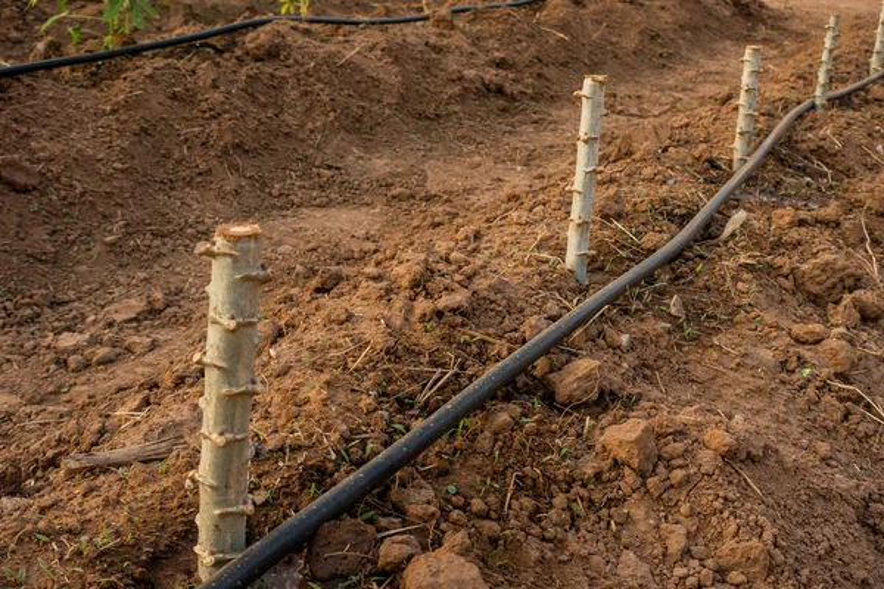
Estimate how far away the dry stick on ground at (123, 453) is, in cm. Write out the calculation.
Edges: (61, 465), (184, 442)
Actual span ~ 37.9 cm
Span in the image = sqrt((184 - 61)**2 + (465 - 442)**2) = 125 px
Focal length ~ 910 px
Distance from the camera = focal length * actual span / span in the image = 910 * 37.9 / 125 = 275.9 cm
